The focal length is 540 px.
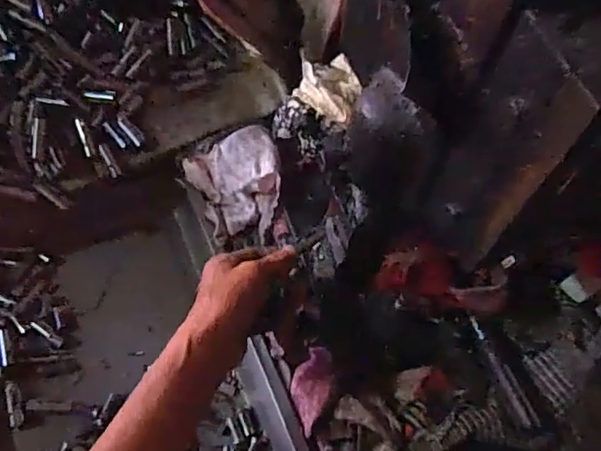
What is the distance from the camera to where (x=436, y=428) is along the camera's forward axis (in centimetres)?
43.5

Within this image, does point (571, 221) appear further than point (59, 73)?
No

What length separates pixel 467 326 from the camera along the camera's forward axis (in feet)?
1.558

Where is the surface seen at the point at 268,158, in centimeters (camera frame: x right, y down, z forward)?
(-3.0, -6.0, 51.2)

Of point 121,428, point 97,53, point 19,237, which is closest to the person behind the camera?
point 121,428

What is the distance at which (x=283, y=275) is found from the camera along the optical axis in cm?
42.2

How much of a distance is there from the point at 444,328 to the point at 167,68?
1.254ft

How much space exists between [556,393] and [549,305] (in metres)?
0.078

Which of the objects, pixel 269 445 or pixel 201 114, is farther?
pixel 201 114

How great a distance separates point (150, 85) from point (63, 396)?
31.9cm

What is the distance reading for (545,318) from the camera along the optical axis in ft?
1.575

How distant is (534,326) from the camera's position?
0.476 meters

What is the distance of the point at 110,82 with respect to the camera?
0.559 meters

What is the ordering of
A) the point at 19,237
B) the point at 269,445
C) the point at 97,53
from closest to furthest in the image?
the point at 269,445 → the point at 19,237 → the point at 97,53

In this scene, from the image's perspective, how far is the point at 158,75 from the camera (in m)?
0.579

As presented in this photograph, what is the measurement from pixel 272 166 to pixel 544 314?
274 mm

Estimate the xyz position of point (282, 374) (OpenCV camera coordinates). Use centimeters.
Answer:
(-1.6, 13.0, 46.0)

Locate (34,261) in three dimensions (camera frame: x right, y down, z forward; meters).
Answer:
(-0.258, 0.036, 0.514)

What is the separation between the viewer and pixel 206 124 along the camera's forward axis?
57.1 centimetres

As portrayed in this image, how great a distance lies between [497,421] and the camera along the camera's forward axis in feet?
1.433

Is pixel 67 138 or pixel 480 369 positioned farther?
pixel 67 138

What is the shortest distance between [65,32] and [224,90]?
16.6 cm

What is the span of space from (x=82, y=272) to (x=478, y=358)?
1.244ft
